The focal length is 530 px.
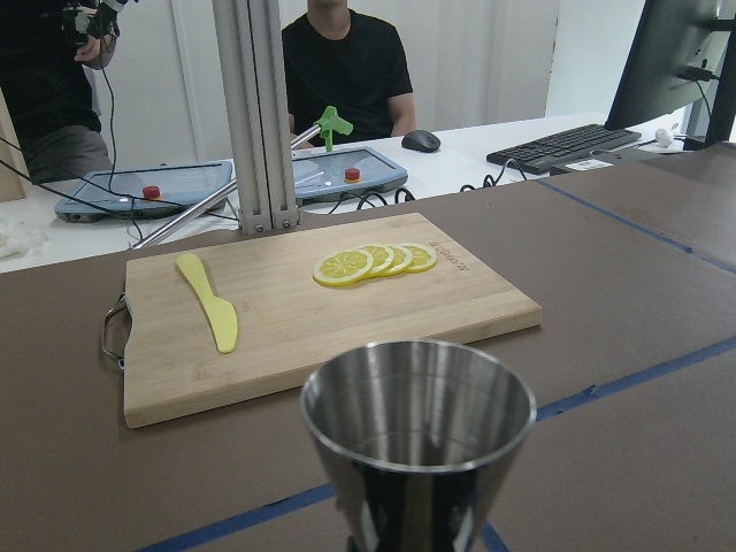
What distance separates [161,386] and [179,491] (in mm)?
81

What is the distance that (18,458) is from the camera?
33.8 cm

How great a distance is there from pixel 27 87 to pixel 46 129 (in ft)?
0.314

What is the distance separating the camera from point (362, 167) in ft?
3.591

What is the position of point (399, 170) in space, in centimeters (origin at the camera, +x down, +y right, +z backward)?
(-21.7, 6.2, -107.1)

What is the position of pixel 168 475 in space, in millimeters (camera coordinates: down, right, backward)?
(119, -121, -324)

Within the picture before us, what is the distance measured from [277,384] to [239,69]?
331 mm

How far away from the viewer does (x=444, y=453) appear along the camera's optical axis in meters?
0.141

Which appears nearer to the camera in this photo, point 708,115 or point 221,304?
point 221,304

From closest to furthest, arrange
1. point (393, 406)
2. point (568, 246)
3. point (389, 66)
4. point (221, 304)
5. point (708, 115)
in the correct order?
point (393, 406) → point (221, 304) → point (568, 246) → point (708, 115) → point (389, 66)

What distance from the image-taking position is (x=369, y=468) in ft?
0.312

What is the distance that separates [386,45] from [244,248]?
1.343m

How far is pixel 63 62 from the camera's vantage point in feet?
4.214

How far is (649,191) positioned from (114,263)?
0.691 meters

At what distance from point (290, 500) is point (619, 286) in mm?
372

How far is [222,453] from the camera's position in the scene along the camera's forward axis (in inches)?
13.32

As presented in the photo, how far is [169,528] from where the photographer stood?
29.2 centimetres

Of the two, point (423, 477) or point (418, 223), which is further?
point (418, 223)

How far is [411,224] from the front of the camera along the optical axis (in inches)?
24.06

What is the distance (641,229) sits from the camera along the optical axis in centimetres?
63.1

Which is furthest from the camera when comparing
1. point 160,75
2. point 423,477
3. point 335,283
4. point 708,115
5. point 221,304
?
point 160,75

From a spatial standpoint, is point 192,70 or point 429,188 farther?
point 192,70

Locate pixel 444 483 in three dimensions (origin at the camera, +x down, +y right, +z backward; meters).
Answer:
(0.036, 0.013, -0.095)
